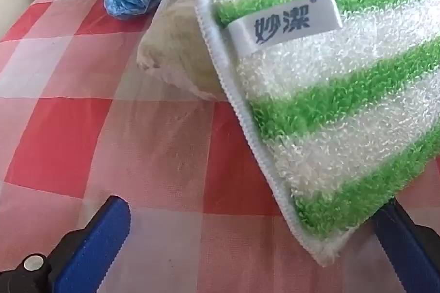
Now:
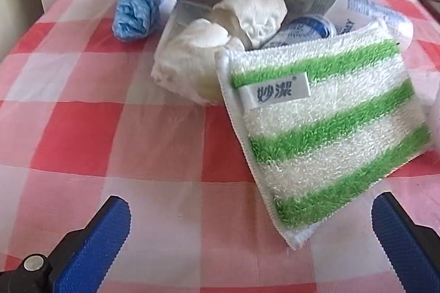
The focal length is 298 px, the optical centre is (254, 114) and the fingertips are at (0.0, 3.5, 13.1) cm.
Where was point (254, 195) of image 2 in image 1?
[271, 222]
